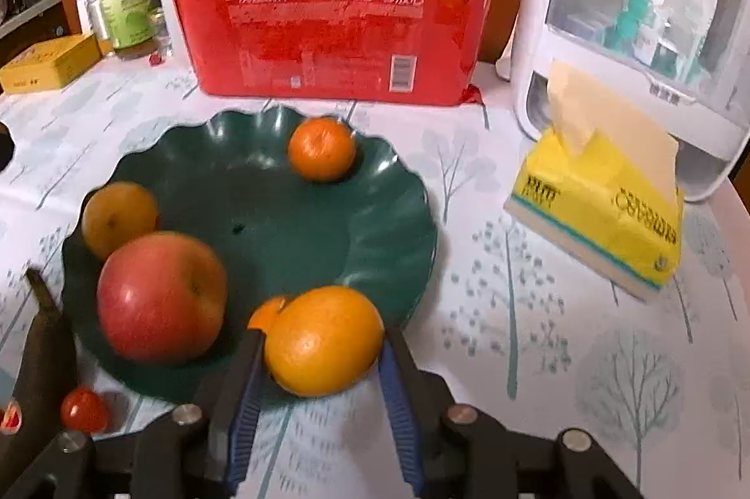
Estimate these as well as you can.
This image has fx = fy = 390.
<question>To bring the apple to the middle of the view, should the viewport pan right or left?</question>
<answer>Left.</answer>
<question>Should someone behind the camera, looking the same way, grab the apple with their left or right hand to avoid reaching across their body?</question>
<answer>Left.</answer>
<question>Does reaching the apple with the camera take a longer move than reaching the yellow fruit at pixel <322, 341>?</question>
<answer>Yes.</answer>
